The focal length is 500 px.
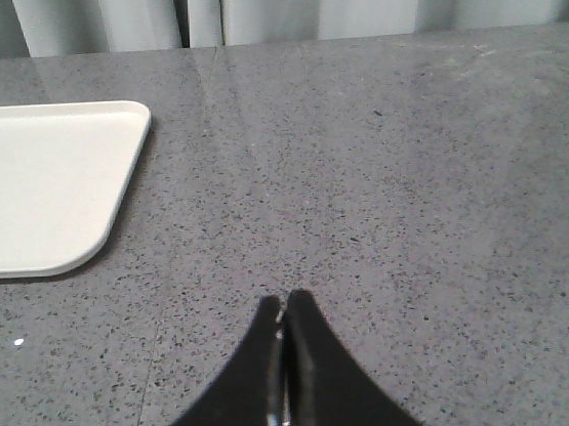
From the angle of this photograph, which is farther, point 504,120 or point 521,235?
point 504,120

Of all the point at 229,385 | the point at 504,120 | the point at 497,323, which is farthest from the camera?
the point at 504,120

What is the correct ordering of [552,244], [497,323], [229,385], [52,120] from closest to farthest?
[229,385]
[497,323]
[552,244]
[52,120]

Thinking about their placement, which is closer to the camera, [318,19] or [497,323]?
[497,323]

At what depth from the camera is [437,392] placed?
25.5 centimetres

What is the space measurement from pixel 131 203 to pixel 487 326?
0.848 feet

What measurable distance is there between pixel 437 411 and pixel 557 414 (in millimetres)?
55

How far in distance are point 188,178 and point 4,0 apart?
40.4 cm

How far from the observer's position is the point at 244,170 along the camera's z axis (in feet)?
1.346

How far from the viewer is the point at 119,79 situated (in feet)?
1.821

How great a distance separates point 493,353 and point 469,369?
17mm

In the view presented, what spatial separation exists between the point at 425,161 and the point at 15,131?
371 millimetres

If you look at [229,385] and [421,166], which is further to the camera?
[421,166]

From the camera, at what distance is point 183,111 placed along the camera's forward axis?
0.492 m

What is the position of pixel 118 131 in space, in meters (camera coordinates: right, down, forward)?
(-0.152, -0.075, 0.461)

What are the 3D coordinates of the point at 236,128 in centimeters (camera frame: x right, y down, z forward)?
(-4.4, -7.8, 46.2)

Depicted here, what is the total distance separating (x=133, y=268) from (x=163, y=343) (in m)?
0.066

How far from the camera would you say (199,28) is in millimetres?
605

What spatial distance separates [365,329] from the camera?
286 millimetres

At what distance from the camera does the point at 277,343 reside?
0.090 metres

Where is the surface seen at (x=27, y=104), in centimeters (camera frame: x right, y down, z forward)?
(-26.5, -11.1, 51.8)

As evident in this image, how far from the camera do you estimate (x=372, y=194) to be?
0.377 meters

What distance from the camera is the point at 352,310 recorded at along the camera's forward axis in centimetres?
29.6
